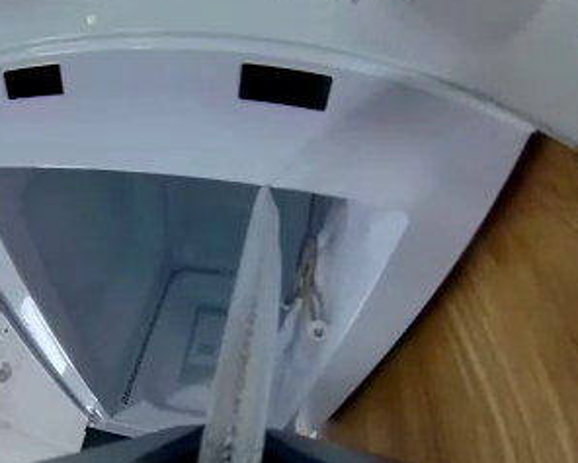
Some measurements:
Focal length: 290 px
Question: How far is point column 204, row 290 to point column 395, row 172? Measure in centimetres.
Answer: ~39.6cm

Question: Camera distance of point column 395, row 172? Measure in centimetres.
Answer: ~9.6cm

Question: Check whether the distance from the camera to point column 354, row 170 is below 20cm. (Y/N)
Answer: Y

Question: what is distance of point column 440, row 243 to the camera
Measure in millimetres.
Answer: ~112mm

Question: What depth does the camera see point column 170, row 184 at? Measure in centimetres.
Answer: ~36.2cm

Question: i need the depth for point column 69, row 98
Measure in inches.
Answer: ~3.0in

